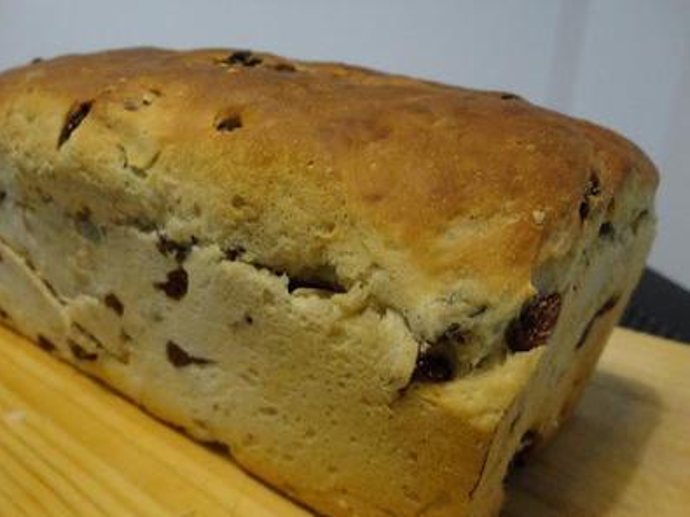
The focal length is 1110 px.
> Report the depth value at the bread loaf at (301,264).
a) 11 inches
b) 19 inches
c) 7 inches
a
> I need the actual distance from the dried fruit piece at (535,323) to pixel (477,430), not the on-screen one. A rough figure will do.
1 inch
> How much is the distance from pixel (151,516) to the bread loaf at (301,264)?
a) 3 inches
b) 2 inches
a
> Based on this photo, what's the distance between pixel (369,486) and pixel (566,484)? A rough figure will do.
3 inches
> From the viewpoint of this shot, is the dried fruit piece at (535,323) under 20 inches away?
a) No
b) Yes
b
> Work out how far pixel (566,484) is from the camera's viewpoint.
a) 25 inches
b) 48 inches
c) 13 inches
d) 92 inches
c
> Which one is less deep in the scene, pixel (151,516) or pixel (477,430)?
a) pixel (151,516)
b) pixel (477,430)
b
